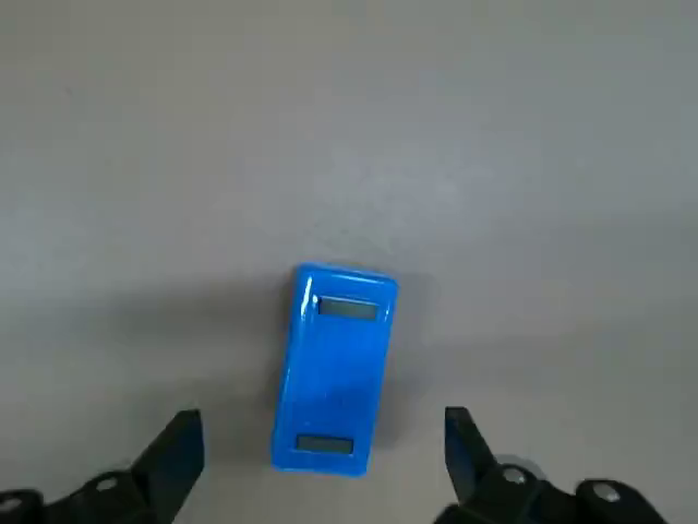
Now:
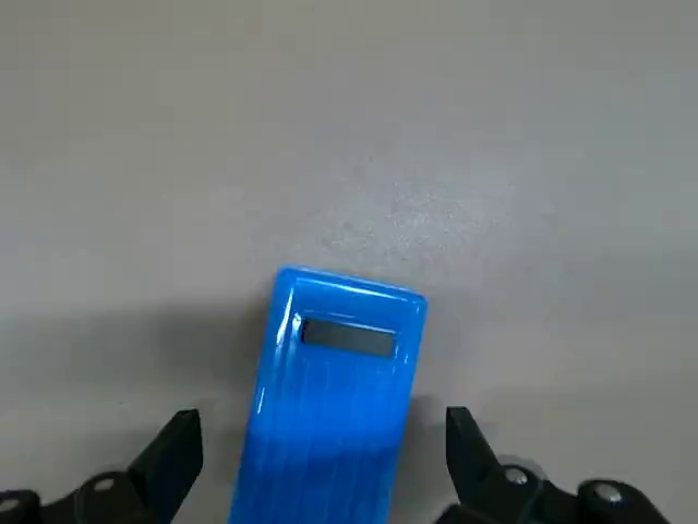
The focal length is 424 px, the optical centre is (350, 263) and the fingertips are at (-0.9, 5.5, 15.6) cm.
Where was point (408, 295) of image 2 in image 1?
[385, 279]
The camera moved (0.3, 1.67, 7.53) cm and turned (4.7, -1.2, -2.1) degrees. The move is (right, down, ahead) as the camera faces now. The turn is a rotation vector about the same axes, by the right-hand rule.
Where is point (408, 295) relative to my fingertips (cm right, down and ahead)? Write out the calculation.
Match in image 1: (385, 279)
Lens distortion: small
Without the rotation = (385, 279) rotated by (-4.7, 1.2, 2.1) degrees = (393, 316)
Parallax in y = 316 − 295 = 21 px
Pixels from centre = 316 − 263 = 53 px
Depth = (focal length × move down − pixels from centre × move ahead) / parallax = (424 × 1.67 − 53 × 7.53) / 21 = (708.08 − 399.09) / 21 = 308.99 / 21 = 14.7 cm
Right of the camera = (x − centre x) × depth / focal length = (408 − 350) × 14.7 / 424 = 2.0 cm
Down from the camera = (y − centre y) × depth / focal length = (295 − 263) × 14.7 / 424 = 1.1 cm
Offset = (right, down, depth) − fingertips = (2.0, 1.1, 14.7) − (-0.9, 5.5, 15.6) = (2.9, -4.4, -0.9) cm
Between the fingers? no
